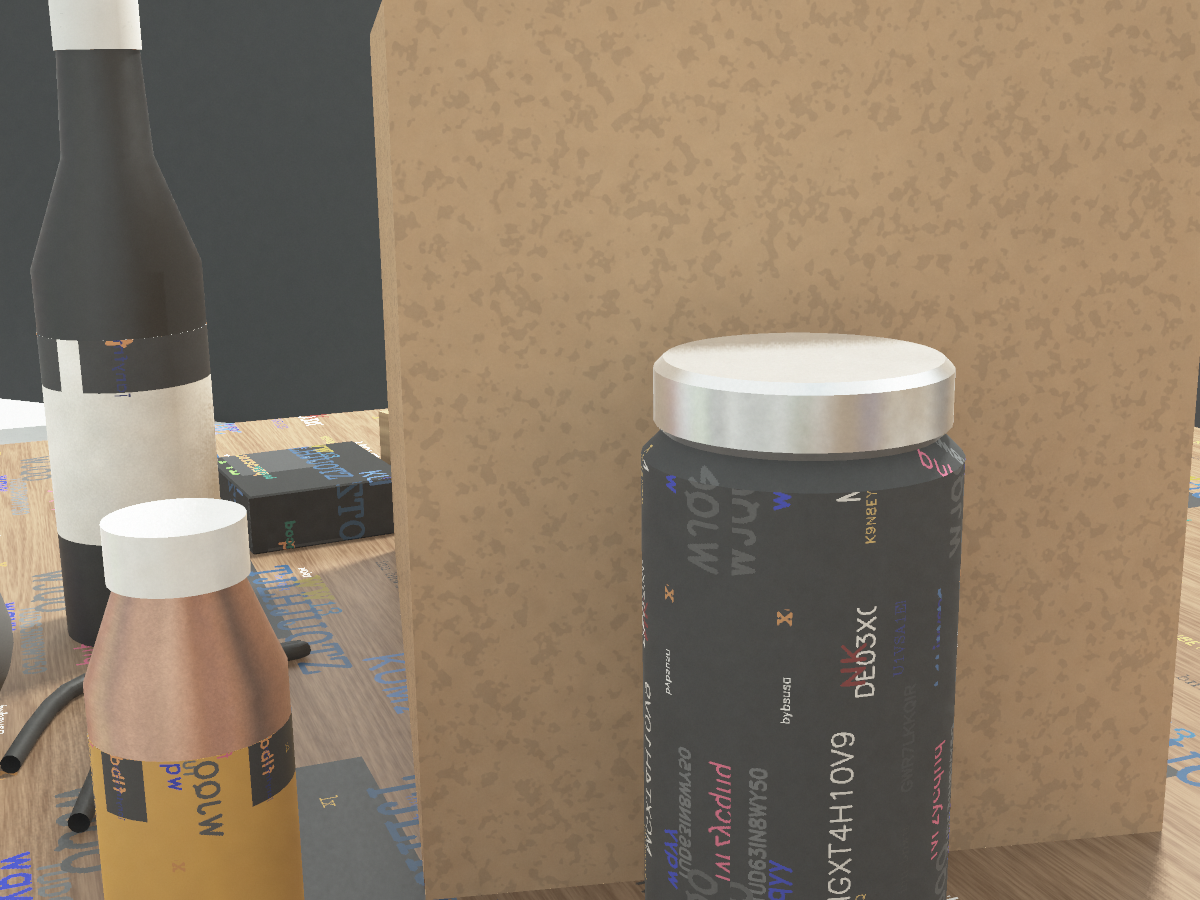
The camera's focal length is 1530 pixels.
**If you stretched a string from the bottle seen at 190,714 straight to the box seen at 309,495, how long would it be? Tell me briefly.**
Looks like 0.371 metres.

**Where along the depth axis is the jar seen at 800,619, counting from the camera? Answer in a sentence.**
It's 0.290 metres away.

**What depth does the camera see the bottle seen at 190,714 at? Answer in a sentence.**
I'd say 0.311 metres.

